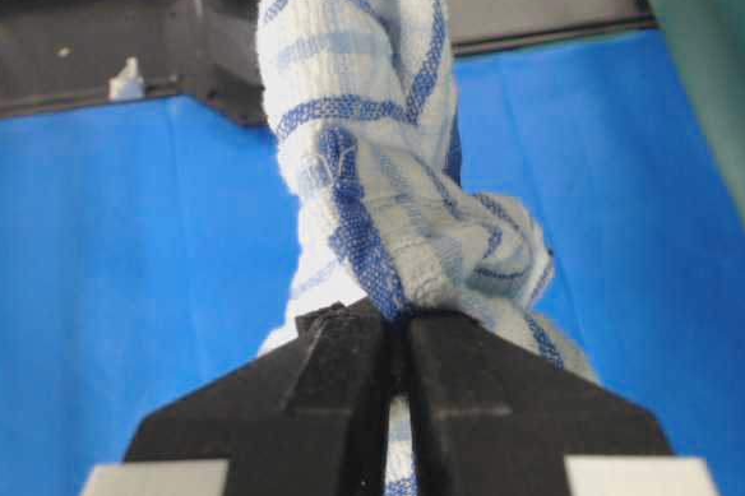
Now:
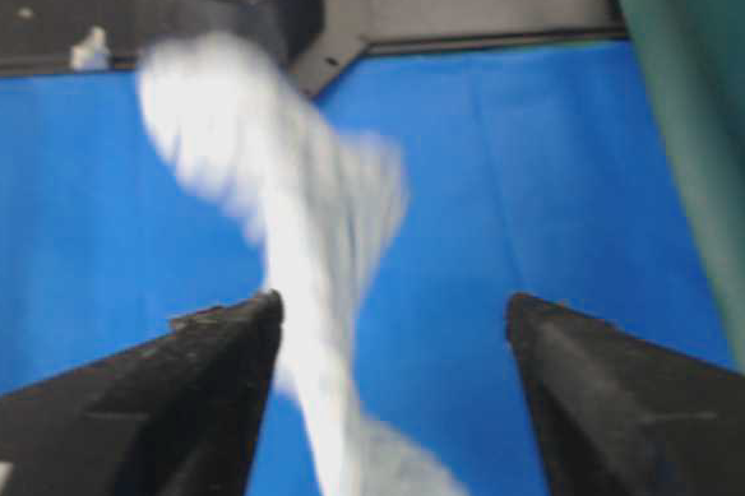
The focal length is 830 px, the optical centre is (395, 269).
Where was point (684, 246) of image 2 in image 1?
[732, 228]
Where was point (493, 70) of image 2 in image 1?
[522, 69]
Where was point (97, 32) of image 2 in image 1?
[132, 63]
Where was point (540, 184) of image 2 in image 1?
[577, 176]
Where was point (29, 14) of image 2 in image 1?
[68, 52]
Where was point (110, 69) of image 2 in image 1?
[145, 97]
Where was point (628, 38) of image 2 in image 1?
[657, 27]
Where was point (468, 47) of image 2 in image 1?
[496, 48]
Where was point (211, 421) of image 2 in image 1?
on the gripper
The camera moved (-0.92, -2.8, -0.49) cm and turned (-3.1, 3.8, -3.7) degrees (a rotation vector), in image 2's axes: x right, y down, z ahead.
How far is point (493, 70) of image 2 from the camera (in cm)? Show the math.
Match in image 1: (522, 69)
Lens distortion: small
Corrected for the turn = (522, 69) rotated by (3.1, -3.8, 3.7) degrees = (482, 30)
Disparity in y = 30 - 70 = -40 px
Pixels from centre = 30 - 269 = -239 px
Depth = (focal length × move down - pixels from centre × move ahead) / disparity = (830 × (-2.8) - (-239) × (-0.49)) / (-40) = (-2324 - 117.11) / (-40) = -2441.11 / (-40) = 61.0 cm
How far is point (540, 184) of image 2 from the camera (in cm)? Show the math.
Match in image 1: (577, 176)
Lens distortion: small
Corrected for the turn = (577, 176) rotated by (3.1, -3.8, 3.7) degrees = (528, 142)
Disparity in y = 142 - 184 = -42 px
Pixels from centre = 142 - 269 = -127 px
Depth = (focal length × move down - pixels from centre × move ahead) / disparity = (830 × (-2.8) - (-127) × (-0.49)) / (-42) = (-2324 - 62.23) / (-42) = -2386.23 / (-42) = 56.8 cm
